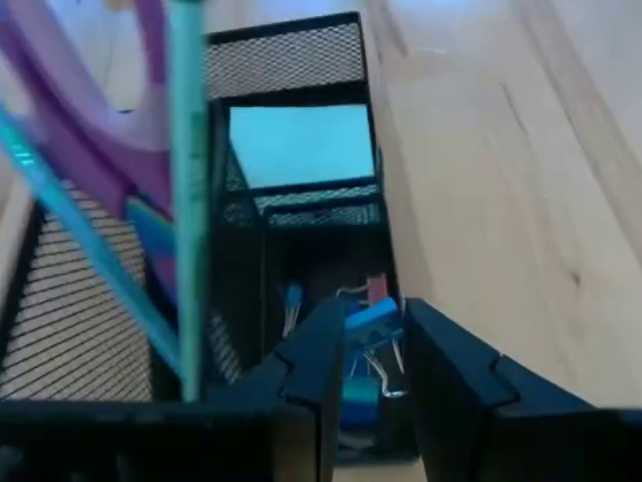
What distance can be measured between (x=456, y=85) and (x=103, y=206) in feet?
0.698

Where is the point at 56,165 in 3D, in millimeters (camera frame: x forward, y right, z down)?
(124, -75, -22)

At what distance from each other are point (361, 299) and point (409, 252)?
0.117ft

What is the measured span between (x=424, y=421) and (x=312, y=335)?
1.08 inches

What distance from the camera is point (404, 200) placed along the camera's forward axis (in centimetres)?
22.7

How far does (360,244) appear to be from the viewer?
0.210 metres

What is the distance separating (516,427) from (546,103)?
9.52 inches

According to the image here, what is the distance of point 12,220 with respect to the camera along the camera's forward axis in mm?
260

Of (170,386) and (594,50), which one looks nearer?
(170,386)

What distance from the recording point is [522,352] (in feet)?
0.596

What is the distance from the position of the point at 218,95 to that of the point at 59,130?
14.7 centimetres

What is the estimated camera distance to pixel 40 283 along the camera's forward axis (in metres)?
0.121

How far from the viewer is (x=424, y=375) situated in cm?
8.3

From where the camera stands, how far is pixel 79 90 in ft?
0.383

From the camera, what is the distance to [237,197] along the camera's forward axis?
171mm

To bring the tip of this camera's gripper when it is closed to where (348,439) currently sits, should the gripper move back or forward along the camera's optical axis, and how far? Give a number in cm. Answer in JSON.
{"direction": "forward", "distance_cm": 6.2}

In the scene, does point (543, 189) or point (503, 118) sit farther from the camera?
point (503, 118)

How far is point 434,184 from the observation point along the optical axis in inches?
9.03

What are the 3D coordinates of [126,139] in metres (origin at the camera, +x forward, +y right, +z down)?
(0.117, -0.052, -0.027)

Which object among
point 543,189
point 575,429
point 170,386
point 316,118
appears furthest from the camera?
point 316,118

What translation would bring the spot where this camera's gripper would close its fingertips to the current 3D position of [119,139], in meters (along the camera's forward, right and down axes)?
(0.009, -0.067, -0.047)

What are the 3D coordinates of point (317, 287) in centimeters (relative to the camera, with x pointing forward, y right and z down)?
(20.4, -0.1, 2.2)

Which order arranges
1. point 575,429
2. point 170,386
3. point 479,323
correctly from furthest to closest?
1. point 479,323
2. point 170,386
3. point 575,429

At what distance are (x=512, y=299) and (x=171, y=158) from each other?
6.13 inches

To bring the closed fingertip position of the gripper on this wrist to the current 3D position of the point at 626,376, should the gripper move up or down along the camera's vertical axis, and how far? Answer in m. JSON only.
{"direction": "down", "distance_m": 0.035}

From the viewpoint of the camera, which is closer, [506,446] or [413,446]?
[506,446]

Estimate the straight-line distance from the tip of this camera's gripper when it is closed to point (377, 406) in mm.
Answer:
76
